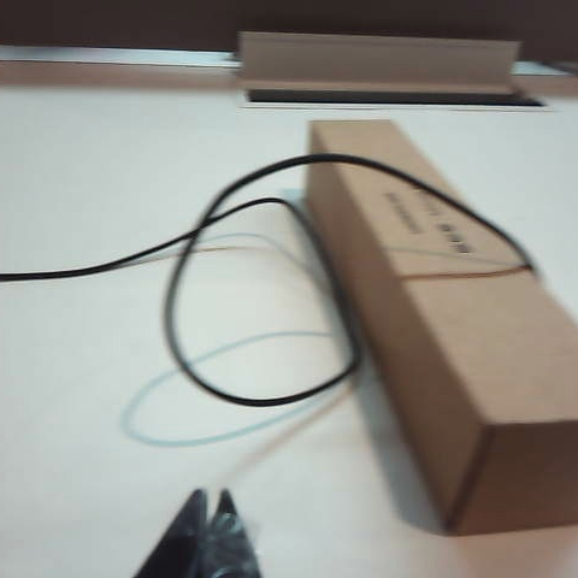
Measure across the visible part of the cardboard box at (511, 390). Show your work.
Real size ≈ 17.5 cm
Opposite edges: (430, 197), (568, 523)
Size in pixels = √((568 - 430)² + (523 - 197)²) = 354 px
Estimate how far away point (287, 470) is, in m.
0.245
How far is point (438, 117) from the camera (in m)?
0.629
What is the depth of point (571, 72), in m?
0.819
